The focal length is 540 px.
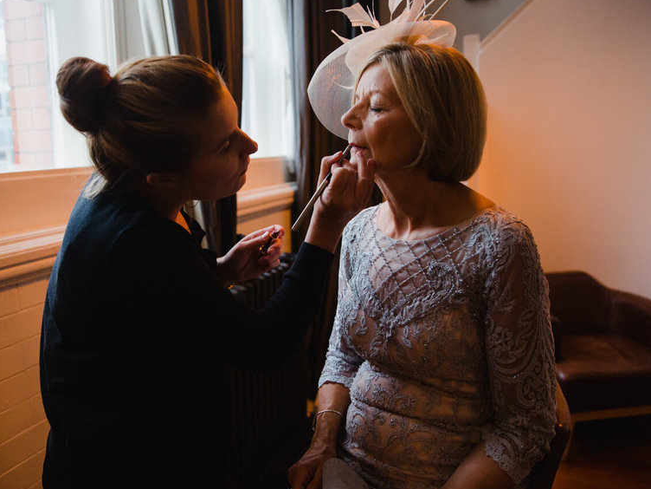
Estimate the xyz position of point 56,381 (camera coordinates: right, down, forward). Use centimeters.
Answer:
(-45, 23, 86)

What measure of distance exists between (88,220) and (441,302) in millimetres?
686

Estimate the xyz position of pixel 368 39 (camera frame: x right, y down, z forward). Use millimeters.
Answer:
(96, -466, 1230)

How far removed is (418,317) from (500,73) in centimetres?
230

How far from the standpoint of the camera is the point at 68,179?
154 centimetres

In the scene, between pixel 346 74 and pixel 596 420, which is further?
pixel 596 420

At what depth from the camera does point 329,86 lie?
1.43 m

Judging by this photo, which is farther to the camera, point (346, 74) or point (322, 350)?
point (322, 350)

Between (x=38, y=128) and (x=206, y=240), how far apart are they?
0.64m

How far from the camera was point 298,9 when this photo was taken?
2.60 metres

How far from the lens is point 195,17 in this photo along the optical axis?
5.53 feet

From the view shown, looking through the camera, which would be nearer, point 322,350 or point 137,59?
point 137,59

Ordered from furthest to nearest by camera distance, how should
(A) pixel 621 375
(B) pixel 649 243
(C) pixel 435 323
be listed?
1. (B) pixel 649 243
2. (A) pixel 621 375
3. (C) pixel 435 323

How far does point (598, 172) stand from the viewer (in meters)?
3.00

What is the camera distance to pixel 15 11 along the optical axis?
1574 millimetres

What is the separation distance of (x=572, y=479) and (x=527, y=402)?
172 centimetres

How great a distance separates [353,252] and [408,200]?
21 cm

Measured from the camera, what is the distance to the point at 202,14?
5.70ft

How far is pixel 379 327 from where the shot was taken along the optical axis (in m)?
1.18

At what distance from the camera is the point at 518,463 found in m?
1.04

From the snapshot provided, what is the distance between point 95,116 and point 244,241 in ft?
1.61

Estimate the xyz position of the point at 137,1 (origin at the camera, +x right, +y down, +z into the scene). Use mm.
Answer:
(-644, -831, 1793)

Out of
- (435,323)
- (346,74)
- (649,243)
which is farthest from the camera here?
(649,243)
